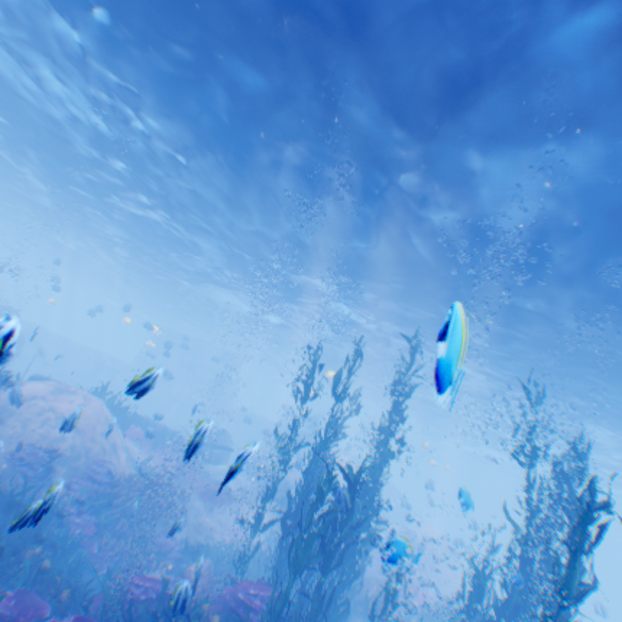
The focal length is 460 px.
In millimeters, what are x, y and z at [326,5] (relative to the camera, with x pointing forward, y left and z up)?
(8862, -298, 6167)

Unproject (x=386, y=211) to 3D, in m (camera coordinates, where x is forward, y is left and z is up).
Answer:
(15.12, -2.49, 3.33)

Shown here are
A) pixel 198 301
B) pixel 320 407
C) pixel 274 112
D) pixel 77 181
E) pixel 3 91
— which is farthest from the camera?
pixel 320 407

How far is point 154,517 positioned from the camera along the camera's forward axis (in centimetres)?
1657

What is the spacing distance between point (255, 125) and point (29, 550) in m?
12.1

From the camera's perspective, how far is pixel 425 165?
12252 mm

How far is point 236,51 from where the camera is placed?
35.9 feet

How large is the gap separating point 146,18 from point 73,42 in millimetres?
3628

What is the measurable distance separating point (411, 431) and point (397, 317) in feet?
136

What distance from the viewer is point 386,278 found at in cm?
2004

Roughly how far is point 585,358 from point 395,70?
15637 millimetres

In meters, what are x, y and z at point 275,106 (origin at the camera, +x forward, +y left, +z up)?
(12.30, 0.98, 5.66)

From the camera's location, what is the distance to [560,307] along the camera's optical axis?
1662 cm

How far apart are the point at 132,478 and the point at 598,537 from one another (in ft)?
48.7

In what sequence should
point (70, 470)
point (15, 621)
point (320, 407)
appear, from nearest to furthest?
point (15, 621) → point (70, 470) → point (320, 407)

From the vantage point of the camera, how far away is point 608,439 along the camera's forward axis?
96.9 ft

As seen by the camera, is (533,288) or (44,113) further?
(44,113)

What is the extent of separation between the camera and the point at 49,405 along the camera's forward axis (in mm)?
16160

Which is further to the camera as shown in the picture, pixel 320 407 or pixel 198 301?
pixel 320 407

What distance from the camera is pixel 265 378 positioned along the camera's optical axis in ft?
235

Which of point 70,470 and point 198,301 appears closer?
point 70,470

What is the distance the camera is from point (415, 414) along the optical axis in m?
48.5

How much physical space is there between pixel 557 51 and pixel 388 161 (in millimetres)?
5168
